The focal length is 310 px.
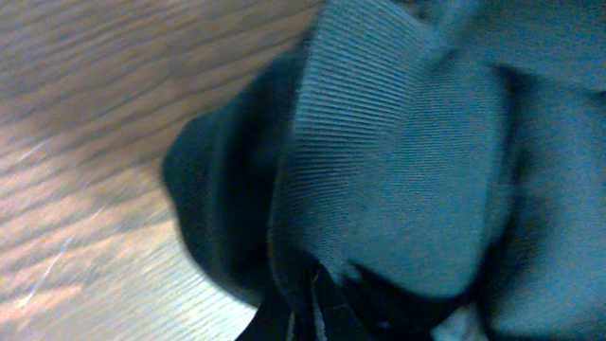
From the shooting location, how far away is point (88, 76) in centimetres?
15.0

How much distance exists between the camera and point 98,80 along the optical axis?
0.496 feet

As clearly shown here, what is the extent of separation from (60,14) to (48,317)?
149mm

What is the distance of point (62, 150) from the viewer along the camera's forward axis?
0.150m

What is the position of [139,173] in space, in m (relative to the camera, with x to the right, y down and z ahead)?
(-0.086, 0.001, 0.159)

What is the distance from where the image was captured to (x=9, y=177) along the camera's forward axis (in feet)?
0.478

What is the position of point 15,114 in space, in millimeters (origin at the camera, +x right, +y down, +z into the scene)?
(-138, -27, 144)

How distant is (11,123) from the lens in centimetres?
14.4

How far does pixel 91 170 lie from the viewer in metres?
0.153

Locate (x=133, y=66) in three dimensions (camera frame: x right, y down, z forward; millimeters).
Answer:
(-87, -53, 155)

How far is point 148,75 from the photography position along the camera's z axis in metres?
0.156

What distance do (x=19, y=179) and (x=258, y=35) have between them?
0.454ft

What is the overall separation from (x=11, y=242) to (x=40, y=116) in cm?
6.2

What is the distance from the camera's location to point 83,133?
15.1 cm

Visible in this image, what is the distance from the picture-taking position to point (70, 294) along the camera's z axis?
0.155m

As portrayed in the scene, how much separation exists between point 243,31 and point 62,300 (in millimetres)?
168

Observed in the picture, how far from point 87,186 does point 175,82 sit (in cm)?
6.8

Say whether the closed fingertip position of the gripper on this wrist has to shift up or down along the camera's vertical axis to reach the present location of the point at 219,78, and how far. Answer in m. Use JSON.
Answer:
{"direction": "up", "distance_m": 0.083}

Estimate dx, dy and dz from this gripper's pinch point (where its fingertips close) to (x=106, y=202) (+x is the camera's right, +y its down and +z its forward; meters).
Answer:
(-0.101, -0.018, 0.061)

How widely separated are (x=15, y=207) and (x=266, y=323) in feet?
0.519

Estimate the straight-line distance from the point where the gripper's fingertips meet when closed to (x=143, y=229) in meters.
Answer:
0.107
